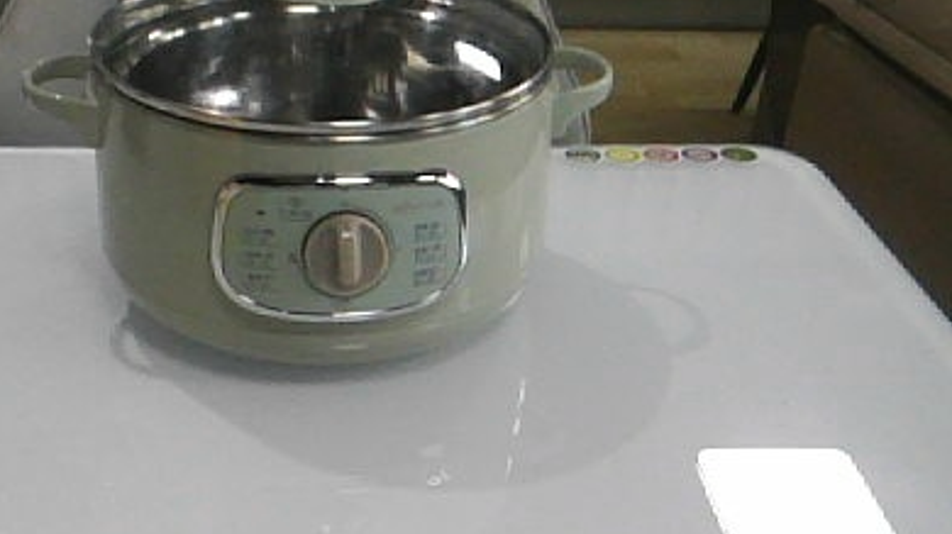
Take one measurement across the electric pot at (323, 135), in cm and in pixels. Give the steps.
True span ≈ 24.9 cm
Edge pixels: (91, 40), (528, 258)
Span in pixels = √((528 − 91)² + (258 − 40)²) = 488 px
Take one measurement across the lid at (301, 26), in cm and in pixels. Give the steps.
True span ≈ 23.6 cm
Edge pixels: (98, 26), (545, 26)
Span in pixels = 545 − 98 = 447 px
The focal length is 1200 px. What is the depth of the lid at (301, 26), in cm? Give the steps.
Depth = focal length × true span ÷ span in pixels = 1200 × 23.6 ÷ 447 = 63.4 cm
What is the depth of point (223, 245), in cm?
55.6
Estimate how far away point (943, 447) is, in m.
0.584
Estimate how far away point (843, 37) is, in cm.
157.1
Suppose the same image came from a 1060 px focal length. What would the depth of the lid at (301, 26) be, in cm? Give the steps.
Depth = focal length × true span ÷ span in pixels = 1060 × 23.6 ÷ 447 = 56.0 cm
